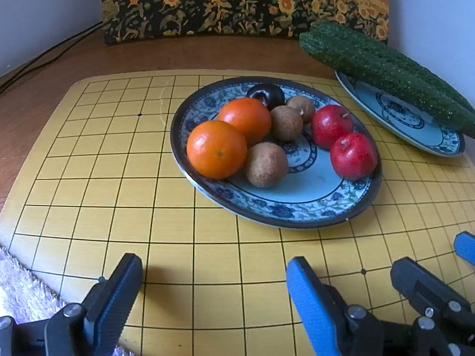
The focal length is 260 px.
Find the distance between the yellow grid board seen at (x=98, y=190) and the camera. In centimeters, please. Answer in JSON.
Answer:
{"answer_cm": 15.3}
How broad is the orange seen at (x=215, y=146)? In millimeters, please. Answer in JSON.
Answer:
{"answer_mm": 33}
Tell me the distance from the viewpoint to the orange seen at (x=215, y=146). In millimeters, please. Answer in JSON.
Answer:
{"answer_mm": 131}
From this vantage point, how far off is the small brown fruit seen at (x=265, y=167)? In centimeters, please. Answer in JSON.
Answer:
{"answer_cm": 13.5}
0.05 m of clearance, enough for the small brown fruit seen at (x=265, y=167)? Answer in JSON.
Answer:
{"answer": true}
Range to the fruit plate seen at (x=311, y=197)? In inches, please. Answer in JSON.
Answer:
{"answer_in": 5.8}
